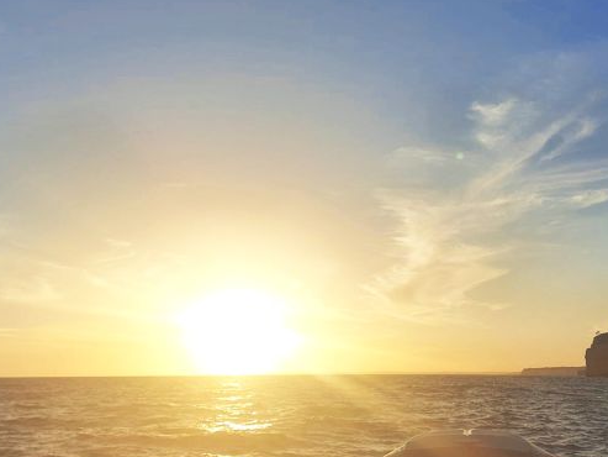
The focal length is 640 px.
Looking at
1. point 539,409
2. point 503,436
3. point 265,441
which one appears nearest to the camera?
point 503,436

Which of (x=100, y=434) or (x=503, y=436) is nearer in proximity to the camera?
(x=503, y=436)

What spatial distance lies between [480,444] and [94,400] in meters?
69.4

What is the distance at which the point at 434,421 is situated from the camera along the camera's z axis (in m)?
36.7

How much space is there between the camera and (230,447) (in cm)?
2607

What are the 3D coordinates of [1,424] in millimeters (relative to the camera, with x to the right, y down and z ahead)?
(-18141, 11864, 39191)

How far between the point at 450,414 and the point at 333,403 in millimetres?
21861

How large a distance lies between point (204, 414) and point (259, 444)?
23.9 meters

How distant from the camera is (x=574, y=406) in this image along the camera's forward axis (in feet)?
162

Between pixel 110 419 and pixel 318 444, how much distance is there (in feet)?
70.8

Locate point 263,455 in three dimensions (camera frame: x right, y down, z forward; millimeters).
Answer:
(-1480, 8391, 23443)

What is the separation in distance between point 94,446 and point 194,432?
7447 millimetres

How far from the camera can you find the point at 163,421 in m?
41.0

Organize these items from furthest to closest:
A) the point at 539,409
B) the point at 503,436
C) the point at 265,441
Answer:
the point at 539,409 > the point at 265,441 > the point at 503,436

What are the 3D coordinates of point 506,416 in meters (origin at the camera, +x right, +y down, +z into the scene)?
(12.76, 11.92, 39.33)

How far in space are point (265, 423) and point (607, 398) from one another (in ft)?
121

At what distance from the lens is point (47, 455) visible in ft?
78.6

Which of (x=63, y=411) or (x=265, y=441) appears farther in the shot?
(x=63, y=411)

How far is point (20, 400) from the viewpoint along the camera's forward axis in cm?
7239

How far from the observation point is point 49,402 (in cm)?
6905

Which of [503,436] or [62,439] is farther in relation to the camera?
[62,439]

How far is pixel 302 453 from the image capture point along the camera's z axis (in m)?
23.2

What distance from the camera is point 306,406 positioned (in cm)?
5760
